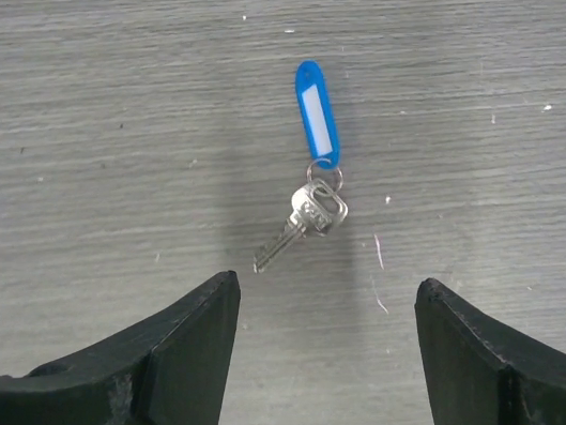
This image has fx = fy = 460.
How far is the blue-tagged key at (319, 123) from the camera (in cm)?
20.9
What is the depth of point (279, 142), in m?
0.22
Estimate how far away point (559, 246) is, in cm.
22.4
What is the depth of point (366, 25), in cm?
21.6
